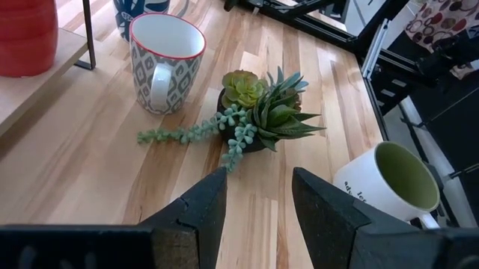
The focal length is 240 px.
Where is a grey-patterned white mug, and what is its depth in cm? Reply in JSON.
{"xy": [167, 40], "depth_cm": 30.8}
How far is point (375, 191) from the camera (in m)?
0.286
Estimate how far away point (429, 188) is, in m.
0.305
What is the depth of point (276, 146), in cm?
37.3
